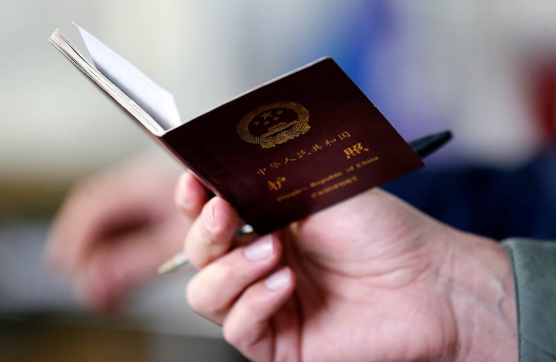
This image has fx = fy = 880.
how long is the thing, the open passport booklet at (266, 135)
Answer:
0.177m
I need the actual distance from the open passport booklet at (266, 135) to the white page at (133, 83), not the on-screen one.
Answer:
0.070m
